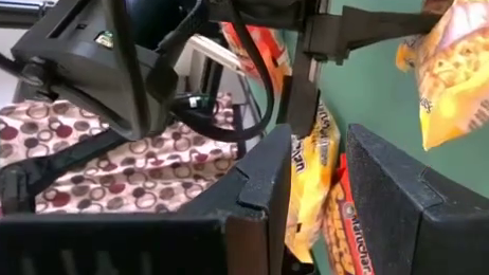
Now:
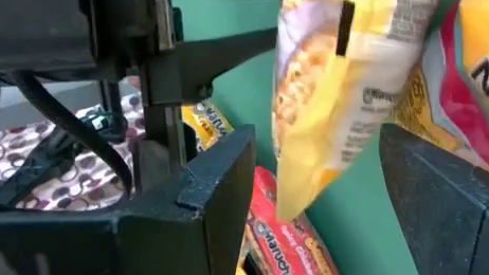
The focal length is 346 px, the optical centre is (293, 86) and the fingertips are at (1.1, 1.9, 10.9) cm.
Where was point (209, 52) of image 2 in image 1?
[366, 20]
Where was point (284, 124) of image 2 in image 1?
[438, 82]
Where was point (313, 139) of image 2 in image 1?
[460, 100]
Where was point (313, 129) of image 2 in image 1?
[463, 93]
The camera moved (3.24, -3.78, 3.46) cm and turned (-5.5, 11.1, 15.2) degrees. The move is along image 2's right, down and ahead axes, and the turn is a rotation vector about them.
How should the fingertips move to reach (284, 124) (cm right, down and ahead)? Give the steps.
Match in image 1: (438, 82)
Lens distortion: small
With the camera's turn undone = (438, 82) rotated by (5.5, -11.1, -15.2) degrees = (356, 23)
Parallax in y = 23 − 124 = -101 px
Pixels from centre = 23 − 86 = -63 px
Depth = (focal length × move down − pixels from centre × move ahead) / parallax = (346 × (-3.78) − (-63) × 3.46) / (-101) = (-1307.88 − (-217.98)) / (-101) = -1089.9 / (-101) = 10.8 cm
Right of the camera = (x − centre x) × depth / focal length = (284 − 293) × 10.8 / 346 = -0.3 cm
Down from the camera = (y − centre y) × depth / focal length = (124 − 86) × 10.8 / 346 = 1.2 cm
Offset = (right, down, depth) − fingertips = (-0.3, 1.2, 10.8) − (1.1, 1.9, 10.9) = (-1.4, -0.7, -0.1) cm
Between the fingers? yes
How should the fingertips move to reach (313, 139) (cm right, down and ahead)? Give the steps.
Match in image 1: (460, 100)
Lens distortion: small
With the camera's turn undone = (460, 100) rotated by (5.5, -11.1, -15.2) degrees = (379, 34)
Parallax in y = 34 − 139 = -105 px
Pixels from centre = 34 − 86 = -52 px
Depth = (focal length × move down − pixels from centre × move ahead) / parallax = (346 × (-3.78) − (-52) × 3.46) / (-105) = (-1307.88 − (-179.92)) / (-105) = -1127.96 / (-105) = 10.7 cm
Right of the camera = (x − centre x) × depth / focal length = (313 − 293) × 10.7 / 346 = 0.6 cm
Down from the camera = (y − centre y) × depth / focal length = (139 − 86) × 10.7 / 346 = 1.6 cm
Offset = (right, down, depth) − fingertips = (0.6, 1.6, 10.7) − (1.1, 1.9, 10.9) = (-0.5, -0.3, -0.2) cm
Between the fingers? yes
